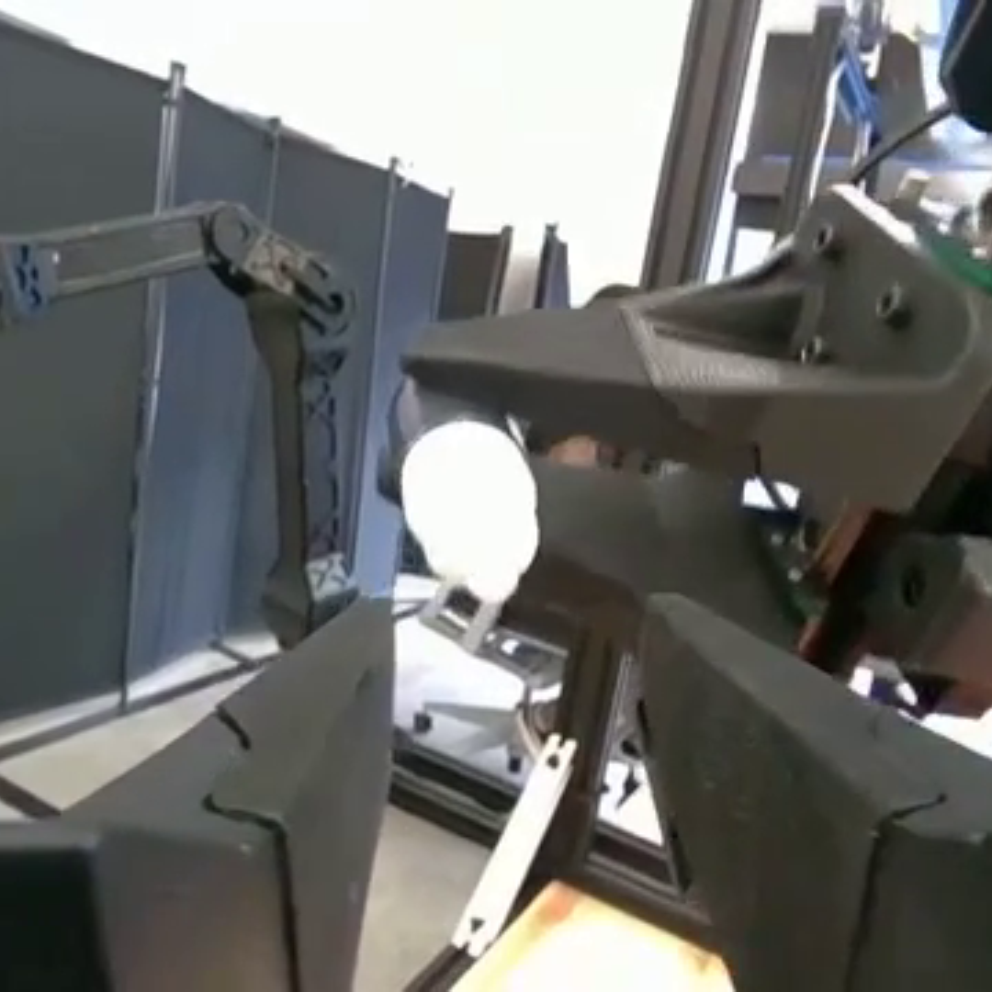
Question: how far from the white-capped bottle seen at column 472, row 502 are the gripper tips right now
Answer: about 0.8 in

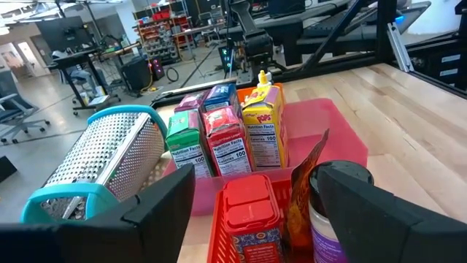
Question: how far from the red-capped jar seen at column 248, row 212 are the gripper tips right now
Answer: about 3.9 in

